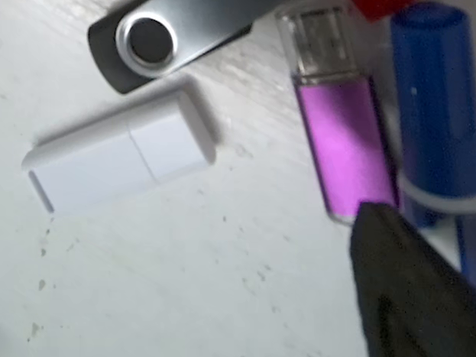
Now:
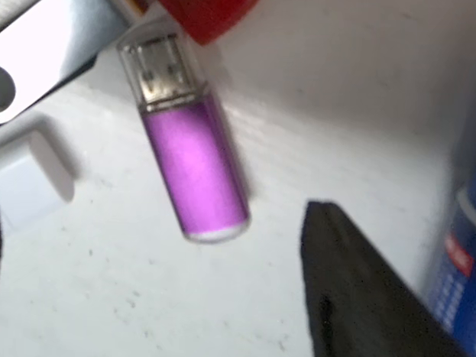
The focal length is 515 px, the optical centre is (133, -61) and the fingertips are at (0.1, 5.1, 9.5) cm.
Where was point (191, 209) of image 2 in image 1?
[338, 190]
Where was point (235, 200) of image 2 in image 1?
[387, 186]
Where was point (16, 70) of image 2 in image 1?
[175, 28]
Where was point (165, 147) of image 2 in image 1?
[316, 123]
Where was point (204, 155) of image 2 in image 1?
[356, 136]
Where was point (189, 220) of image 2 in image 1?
[334, 200]
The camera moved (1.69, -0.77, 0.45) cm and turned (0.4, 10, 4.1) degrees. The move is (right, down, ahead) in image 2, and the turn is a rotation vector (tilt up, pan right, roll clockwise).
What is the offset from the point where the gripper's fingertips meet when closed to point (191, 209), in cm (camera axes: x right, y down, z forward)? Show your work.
In image 1: (338, 190)
Lens distortion: small
Corrected for the turn = (338, 190) rotated by (-0.4, -10, -4.1) degrees = (257, 169)
Parallax in x = 257 - 191 = 66 px
Pixels from centre = 257 - 133 = 124 px
Depth = (focal length * move right - pixels from centre * move ahead) / parallax = (515 * 1.69 - 124 * 0.45) / 66 = (870.35 - 55.8) / 66 = 814.55 / 66 = 12.3 cm
Right of the camera ~ 1.4 cm
Down from the camera ~ 6.0 cm
Offset = (right, down, depth) - fingertips = (1.4, 6.0, 12.3) - (0.1, 5.1, 9.5) = (1.3, 0.9, 2.8) cm
Would closing now pinch that exact spot? no
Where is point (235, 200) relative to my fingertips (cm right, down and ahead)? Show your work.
In image 1: (387, 186)
Lens distortion: small
Corrected for the turn = (387, 186) rotated by (-0.4, -10, -4.1) degrees = (299, 159)
Parallax in x = 299 - 235 = 64 px
Pixels from centre = 299 - 133 = 166 px
Depth = (focal length * move right - pixels from centre * move ahead) / parallax = (515 * 1.69 - 166 * 0.45) / 64 = (870.35 - 74.7) / 64 = 795.65 / 64 = 12.4 cm
Right of the camera ~ 2.5 cm
Down from the camera ~ 5.9 cm
Offset = (right, down, depth) - fingertips = (2.5, 5.9, 12.4) - (0.1, 5.1, 9.5) = (2.4, 0.8, 2.9) cm
Would closing now pinch that exact spot? no
